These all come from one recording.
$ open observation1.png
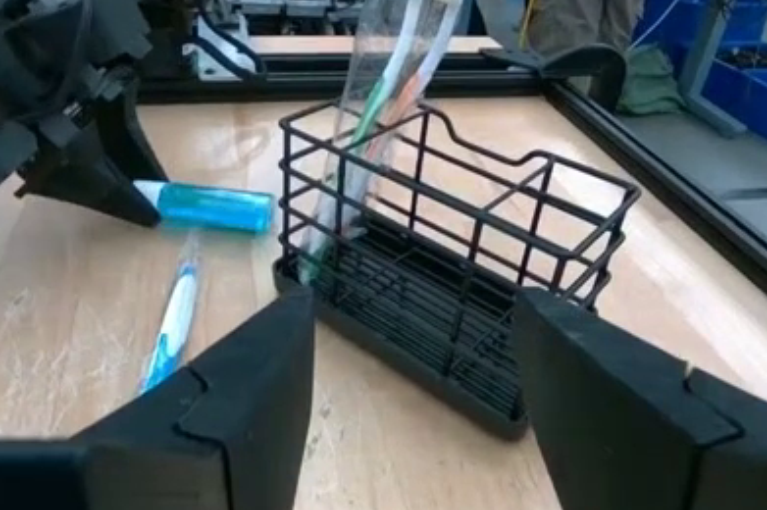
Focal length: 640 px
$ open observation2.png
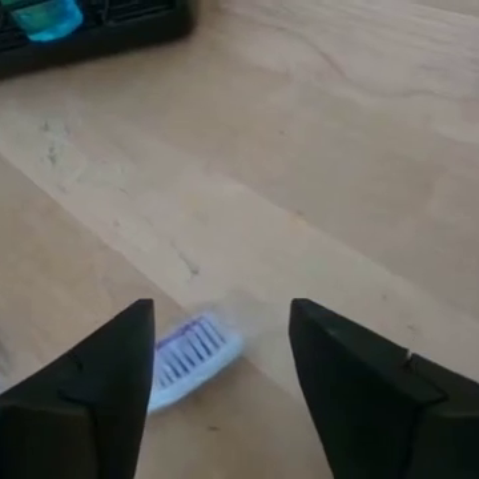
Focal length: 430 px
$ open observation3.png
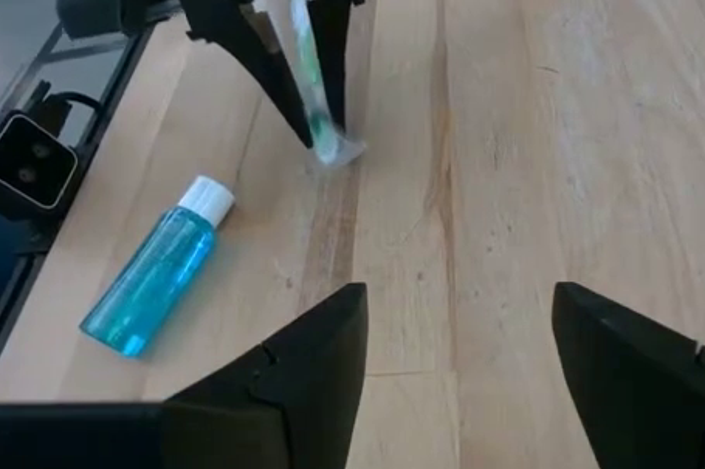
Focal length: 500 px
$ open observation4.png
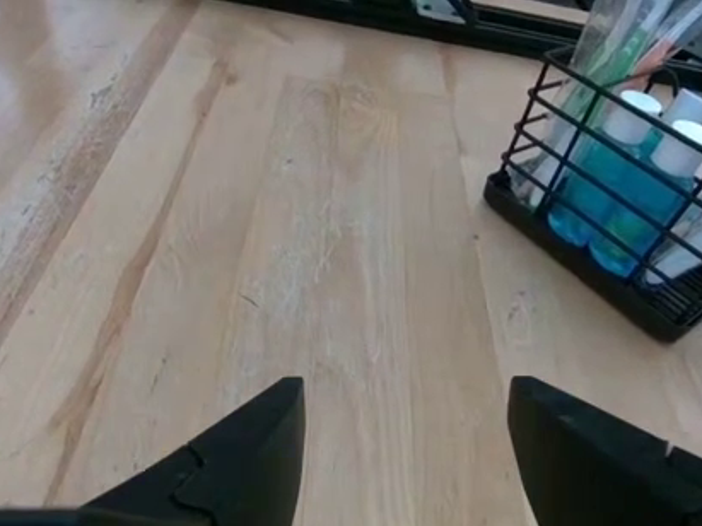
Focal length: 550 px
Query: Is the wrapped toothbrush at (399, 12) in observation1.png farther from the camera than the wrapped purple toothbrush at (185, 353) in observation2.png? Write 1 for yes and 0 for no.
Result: 1
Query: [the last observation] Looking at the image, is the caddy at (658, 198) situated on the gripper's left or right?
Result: right
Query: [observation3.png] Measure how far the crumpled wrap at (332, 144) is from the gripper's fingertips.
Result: approx. 17.1 cm
